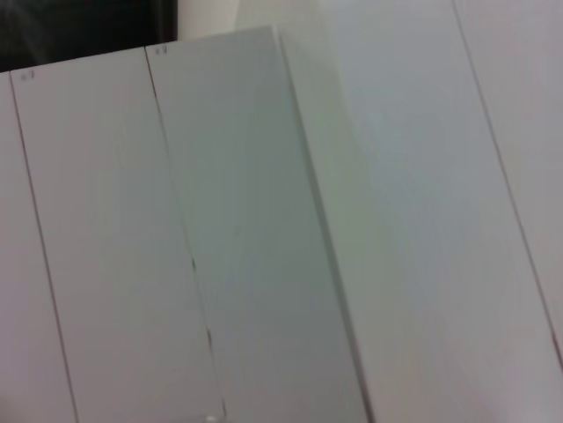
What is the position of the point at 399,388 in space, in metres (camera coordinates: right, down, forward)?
(0.232, 0.362, 1.111)

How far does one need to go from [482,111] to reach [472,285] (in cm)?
25.4

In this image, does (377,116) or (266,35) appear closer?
(377,116)

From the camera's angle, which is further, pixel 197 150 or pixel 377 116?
pixel 197 150

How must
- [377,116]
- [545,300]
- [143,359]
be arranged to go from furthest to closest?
[143,359]
[377,116]
[545,300]

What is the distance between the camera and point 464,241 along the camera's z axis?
774mm

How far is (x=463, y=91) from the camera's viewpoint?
2.307ft

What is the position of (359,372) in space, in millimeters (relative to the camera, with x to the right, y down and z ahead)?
(182, 404, 1360)

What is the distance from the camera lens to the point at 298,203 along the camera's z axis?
148.9 centimetres

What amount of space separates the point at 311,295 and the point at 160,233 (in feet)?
1.455

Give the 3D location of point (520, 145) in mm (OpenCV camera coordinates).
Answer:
(268, -78, 620)

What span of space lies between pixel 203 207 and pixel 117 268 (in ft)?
0.910

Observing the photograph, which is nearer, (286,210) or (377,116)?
(377,116)

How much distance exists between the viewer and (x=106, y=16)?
4.296m

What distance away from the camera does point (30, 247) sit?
1.405 meters

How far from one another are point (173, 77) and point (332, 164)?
593 millimetres

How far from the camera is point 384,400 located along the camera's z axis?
121.2 cm

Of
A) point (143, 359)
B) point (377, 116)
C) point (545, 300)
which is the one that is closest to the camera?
point (545, 300)

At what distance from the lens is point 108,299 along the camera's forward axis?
1.398 meters

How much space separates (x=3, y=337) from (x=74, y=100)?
655 mm

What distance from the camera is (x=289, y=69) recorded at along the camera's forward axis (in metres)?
1.446

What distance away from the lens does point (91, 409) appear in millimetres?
1326

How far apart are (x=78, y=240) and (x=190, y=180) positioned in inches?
13.10
